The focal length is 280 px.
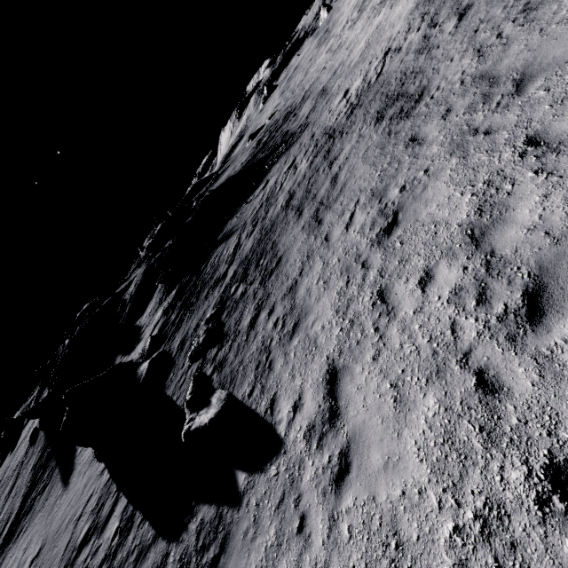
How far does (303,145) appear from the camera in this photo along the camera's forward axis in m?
19.8

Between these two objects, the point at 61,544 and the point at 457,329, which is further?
the point at 61,544

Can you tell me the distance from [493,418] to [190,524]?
797 cm

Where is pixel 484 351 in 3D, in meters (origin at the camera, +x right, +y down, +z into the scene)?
(3.04, 1.02, 4.31)

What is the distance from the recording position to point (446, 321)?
5.02 m

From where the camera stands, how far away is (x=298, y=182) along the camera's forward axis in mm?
15898

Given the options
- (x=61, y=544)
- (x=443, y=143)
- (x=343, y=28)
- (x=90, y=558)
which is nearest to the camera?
(x=443, y=143)

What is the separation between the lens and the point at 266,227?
52.2 ft

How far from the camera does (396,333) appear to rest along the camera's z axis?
5758 mm

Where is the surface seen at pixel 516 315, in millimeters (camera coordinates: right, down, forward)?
(3448, 466, 4203)

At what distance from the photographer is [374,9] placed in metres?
27.6

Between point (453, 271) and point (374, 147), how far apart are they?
7.40 meters

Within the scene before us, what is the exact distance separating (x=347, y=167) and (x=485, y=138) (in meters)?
5.91

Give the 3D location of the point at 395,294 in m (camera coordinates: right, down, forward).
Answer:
(2.47, 0.23, 6.29)

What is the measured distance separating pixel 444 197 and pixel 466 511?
19.6 feet

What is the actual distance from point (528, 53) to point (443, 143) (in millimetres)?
2526

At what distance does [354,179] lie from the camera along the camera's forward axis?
10820 mm

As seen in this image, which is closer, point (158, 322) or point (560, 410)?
point (560, 410)

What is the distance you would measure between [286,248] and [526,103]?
845cm

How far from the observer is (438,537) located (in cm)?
361

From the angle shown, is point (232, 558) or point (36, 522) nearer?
point (232, 558)

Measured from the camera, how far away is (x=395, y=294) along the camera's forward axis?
6293mm

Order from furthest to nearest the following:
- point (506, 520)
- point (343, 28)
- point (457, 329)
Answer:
point (343, 28)
point (457, 329)
point (506, 520)
